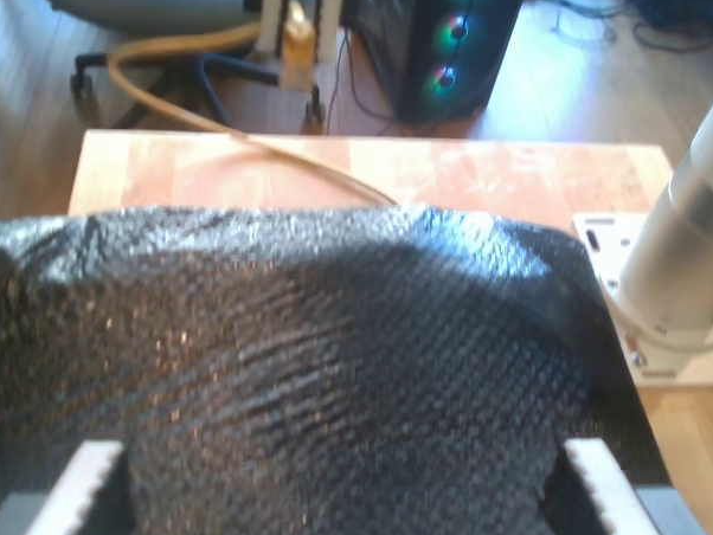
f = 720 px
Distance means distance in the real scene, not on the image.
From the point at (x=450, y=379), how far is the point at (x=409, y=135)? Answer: 1.4 metres or so.
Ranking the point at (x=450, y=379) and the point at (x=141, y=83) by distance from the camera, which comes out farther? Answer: The point at (x=141, y=83), by depth.
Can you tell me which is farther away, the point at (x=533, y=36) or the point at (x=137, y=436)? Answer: The point at (x=533, y=36) is deeper.
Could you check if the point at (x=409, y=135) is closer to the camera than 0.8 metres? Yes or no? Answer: no
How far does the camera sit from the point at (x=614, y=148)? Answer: I'd estimate 0.8 metres.
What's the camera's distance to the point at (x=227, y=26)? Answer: The depth is 1.3 metres.
